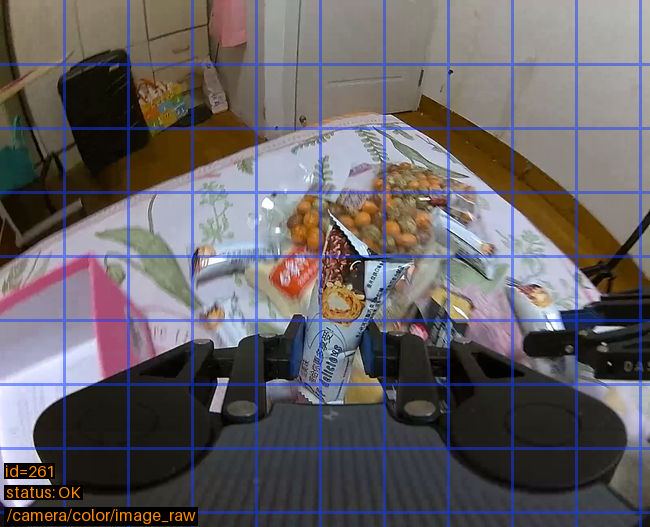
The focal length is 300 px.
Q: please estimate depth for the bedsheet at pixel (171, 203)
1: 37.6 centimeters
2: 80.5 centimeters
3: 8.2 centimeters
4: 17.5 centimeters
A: 1
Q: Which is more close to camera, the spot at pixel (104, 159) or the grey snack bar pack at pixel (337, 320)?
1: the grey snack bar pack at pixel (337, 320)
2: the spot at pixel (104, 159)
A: 1
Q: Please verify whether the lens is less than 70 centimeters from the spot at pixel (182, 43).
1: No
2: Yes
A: 1
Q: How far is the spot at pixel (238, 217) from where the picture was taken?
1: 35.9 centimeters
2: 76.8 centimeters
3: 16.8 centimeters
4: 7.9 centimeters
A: 1
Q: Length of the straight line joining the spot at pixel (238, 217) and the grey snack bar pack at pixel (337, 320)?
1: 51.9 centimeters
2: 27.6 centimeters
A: 2
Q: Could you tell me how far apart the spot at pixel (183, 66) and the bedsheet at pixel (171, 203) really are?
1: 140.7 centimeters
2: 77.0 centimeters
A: 1
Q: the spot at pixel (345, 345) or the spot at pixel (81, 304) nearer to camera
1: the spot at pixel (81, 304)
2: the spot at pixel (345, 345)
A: 2
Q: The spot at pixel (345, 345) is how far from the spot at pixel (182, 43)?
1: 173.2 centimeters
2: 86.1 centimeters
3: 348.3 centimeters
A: 1
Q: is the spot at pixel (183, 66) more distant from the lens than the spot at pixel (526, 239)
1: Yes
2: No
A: 1
